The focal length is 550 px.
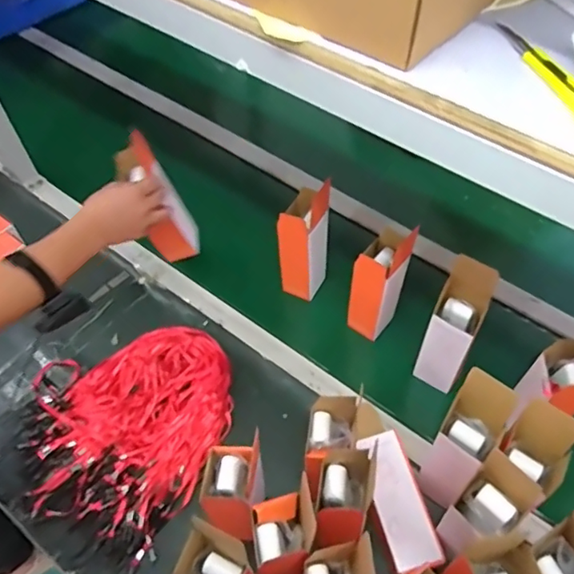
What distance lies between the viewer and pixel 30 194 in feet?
4.03

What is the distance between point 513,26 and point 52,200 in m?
1.02

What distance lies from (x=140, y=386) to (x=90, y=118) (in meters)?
1.10

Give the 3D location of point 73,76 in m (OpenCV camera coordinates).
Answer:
(-0.601, -0.593, 1.618)

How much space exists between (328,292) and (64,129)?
3.478 ft

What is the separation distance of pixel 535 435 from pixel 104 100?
1481 mm

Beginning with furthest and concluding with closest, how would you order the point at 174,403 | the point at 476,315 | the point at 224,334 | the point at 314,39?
the point at 224,334 > the point at 174,403 > the point at 476,315 > the point at 314,39

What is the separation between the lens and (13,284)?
69.2 cm

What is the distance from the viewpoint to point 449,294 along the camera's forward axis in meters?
0.77

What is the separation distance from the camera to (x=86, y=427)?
84.0 cm

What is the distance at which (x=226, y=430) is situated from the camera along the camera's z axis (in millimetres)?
850

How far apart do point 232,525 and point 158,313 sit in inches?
18.97

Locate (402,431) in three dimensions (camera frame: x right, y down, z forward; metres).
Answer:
(0.175, 0.218, 0.824)

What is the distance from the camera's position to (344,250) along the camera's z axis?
103.0 cm

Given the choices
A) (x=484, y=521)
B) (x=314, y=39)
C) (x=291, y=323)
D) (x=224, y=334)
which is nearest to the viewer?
(x=314, y=39)

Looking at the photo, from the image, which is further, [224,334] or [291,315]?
[291,315]

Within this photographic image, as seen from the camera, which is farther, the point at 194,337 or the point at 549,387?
the point at 194,337

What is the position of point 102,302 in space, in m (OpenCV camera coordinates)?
(-0.332, 0.028, 1.016)

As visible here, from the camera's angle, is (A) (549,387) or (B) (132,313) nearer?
(A) (549,387)

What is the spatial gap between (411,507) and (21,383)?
25.46 inches

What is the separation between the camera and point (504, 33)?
1.555ft

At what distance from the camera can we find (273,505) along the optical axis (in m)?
0.60

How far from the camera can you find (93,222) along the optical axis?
2.580 ft
